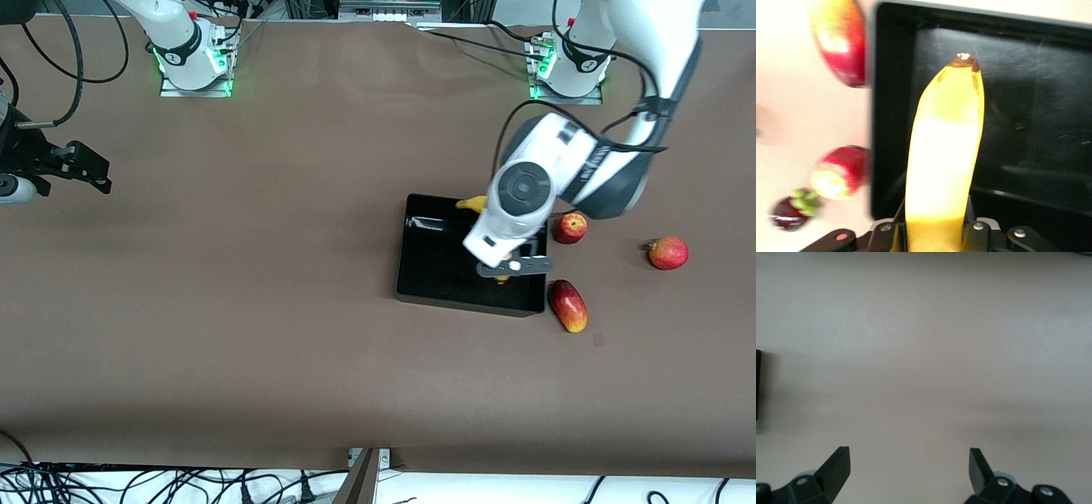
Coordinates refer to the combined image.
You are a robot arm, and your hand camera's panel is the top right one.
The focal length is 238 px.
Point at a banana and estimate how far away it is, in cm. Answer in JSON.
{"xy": [942, 159], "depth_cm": 10.7}
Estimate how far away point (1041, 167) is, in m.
0.319
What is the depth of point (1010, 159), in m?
0.324
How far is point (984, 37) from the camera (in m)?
0.283
